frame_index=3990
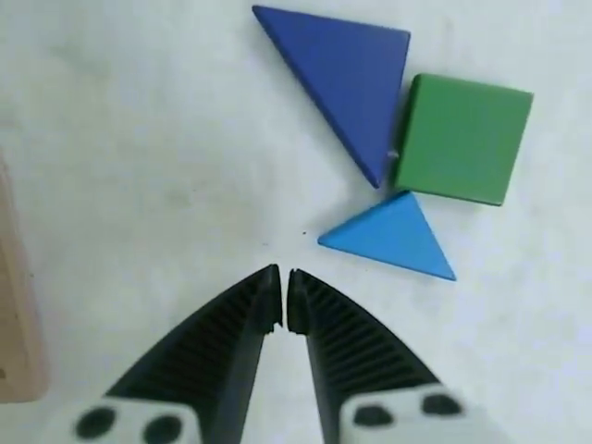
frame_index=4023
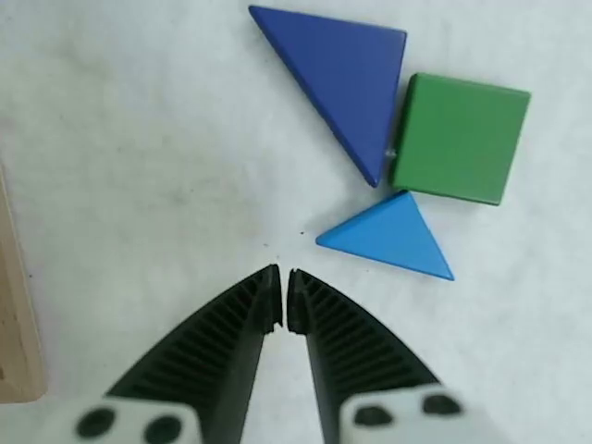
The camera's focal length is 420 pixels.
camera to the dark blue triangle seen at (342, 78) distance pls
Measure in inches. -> 5.1 in
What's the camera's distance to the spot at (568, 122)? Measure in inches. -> 5.3 in
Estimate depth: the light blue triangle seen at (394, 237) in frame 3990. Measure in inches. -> 5.4 in
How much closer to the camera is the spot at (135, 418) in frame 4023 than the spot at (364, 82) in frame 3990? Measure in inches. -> 2.2 in
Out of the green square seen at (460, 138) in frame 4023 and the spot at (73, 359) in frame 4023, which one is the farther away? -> the spot at (73, 359) in frame 4023
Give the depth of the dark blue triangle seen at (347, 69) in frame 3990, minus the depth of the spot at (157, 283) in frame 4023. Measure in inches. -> -0.9 in
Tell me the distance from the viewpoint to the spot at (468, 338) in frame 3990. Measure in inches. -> 6.0 in
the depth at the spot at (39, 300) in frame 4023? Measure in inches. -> 6.0 in
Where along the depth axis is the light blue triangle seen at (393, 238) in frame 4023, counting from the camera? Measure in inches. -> 5.4 in
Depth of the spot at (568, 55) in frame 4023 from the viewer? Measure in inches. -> 5.2 in
